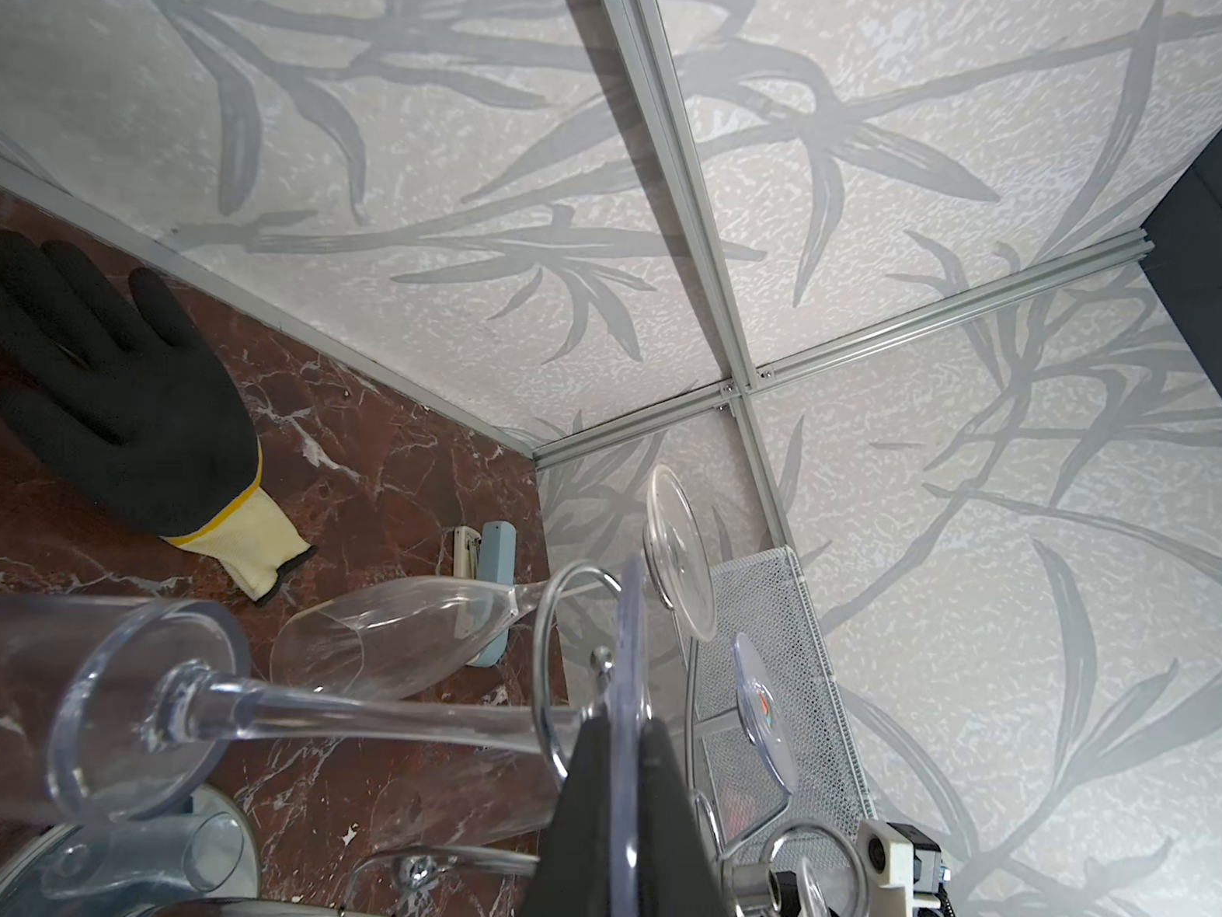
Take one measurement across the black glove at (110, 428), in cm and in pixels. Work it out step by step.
Real size ~ 11.6 cm
Edges: (53, 469), (214, 355)
Apparent size = sqrt((214 - 53)**2 + (469 - 355)**2) = 197 px
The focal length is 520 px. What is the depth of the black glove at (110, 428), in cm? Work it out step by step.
Distance = focal length * real size / apparent size = 520 * 11.6 / 197 = 30.6 cm
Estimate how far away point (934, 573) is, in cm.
73.5
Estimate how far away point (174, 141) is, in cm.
35.5
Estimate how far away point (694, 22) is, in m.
0.363
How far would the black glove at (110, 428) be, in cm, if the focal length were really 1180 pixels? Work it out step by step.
Distance = focal length * real size / apparent size = 1180 * 11.6 / 197 = 69.5 cm
